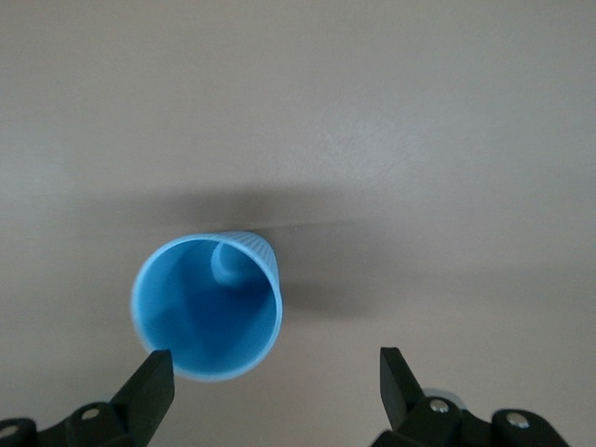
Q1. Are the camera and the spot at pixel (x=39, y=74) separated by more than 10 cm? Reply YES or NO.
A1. YES

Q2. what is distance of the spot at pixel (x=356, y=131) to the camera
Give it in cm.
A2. 28.2

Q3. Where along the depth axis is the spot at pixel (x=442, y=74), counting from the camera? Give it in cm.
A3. 27.4

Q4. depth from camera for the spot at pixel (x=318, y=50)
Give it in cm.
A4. 27.5

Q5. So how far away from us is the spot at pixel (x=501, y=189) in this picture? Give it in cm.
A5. 28.4

